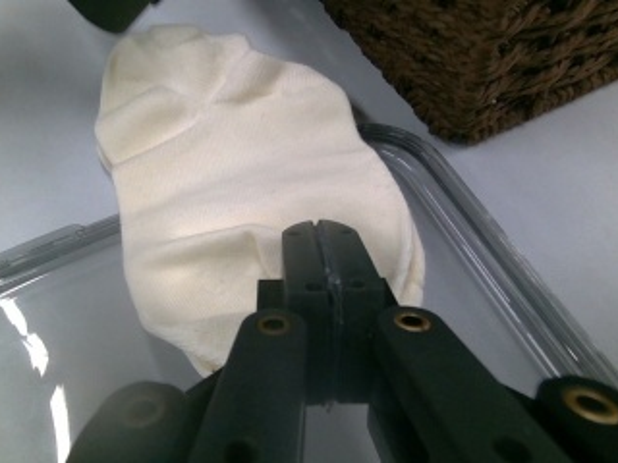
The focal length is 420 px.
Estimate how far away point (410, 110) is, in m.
0.16
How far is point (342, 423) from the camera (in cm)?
11.4
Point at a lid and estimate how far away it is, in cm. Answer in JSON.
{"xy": [8, 352], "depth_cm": 13.4}
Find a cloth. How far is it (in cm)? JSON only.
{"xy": [238, 159], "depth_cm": 12.4}
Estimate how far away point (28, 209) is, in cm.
16.2
